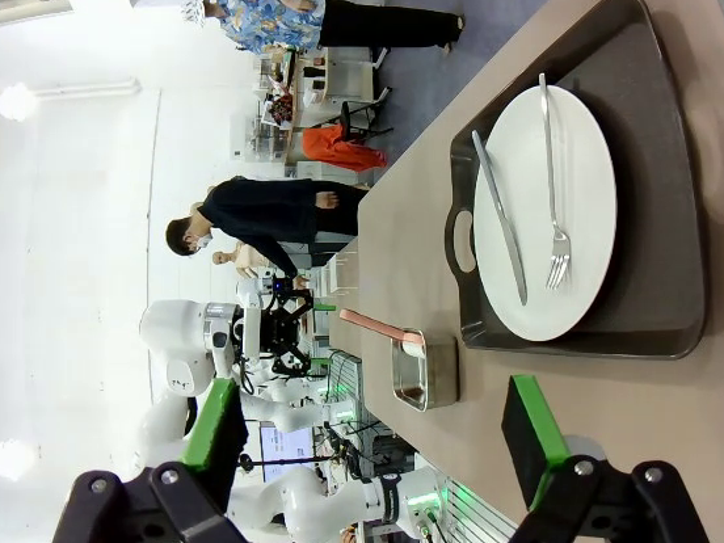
Is pixel (117, 11) set back farther from the camera than pixel (87, 433)?
no
Determine whether pixel (43, 218) is located at a distance greater than 2 m from the camera.
yes
Quick check: how far is pixel (87, 433) from pixel (117, 11)? [meters]
3.85 m
What distance separates pixel (272, 74) from the camera? [meters]
3.95 m
Give the depth of pixel (197, 72) relative to the camera. [meters]
4.02 m
Find out if pixel (631, 417) is farther than 0.1 m from the camera
yes
From this vantage point, how far off is pixel (500, 251)? [meters]
0.54 m
What's the straight distance from pixel (272, 74) over to pixel (197, 72)? [meters]
0.75 m
